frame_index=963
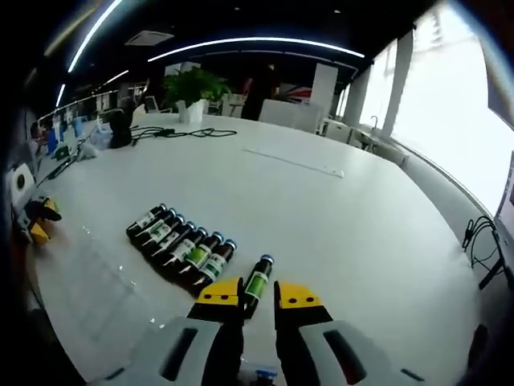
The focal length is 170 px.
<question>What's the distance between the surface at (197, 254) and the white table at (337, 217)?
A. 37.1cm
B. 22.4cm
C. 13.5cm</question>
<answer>B. 22.4cm</answer>
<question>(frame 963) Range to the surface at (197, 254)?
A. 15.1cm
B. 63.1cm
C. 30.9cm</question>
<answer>A. 15.1cm</answer>
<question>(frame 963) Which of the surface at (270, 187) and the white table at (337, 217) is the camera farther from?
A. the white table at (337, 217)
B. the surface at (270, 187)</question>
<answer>B. the surface at (270, 187)</answer>
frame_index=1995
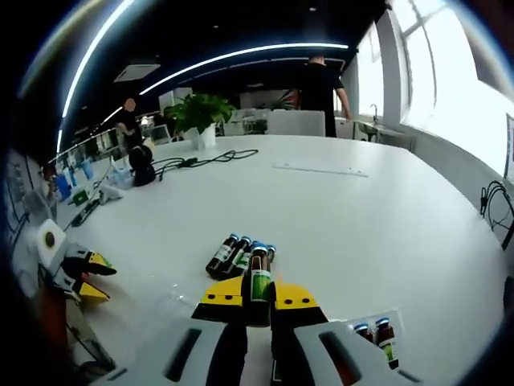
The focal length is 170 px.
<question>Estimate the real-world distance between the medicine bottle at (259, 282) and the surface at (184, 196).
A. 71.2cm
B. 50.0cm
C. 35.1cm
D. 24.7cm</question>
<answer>C. 35.1cm</answer>
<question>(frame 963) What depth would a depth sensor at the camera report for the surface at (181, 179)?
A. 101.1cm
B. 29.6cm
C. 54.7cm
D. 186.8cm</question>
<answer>B. 29.6cm</answer>
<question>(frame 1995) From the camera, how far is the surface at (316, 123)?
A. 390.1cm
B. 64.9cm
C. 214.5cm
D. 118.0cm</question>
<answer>D. 118.0cm</answer>
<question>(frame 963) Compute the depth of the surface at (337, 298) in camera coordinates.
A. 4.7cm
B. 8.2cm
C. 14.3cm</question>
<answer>C. 14.3cm</answer>
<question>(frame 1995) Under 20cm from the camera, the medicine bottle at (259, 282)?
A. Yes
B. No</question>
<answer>A. Yes</answer>
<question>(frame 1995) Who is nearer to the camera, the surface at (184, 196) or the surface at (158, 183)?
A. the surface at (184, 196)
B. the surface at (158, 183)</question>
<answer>A. the surface at (184, 196)</answer>
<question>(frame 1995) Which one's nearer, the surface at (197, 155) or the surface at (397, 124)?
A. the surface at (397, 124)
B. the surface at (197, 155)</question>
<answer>B. the surface at (197, 155)</answer>
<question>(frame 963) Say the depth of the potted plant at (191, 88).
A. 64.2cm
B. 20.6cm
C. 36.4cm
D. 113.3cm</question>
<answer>A. 64.2cm</answer>
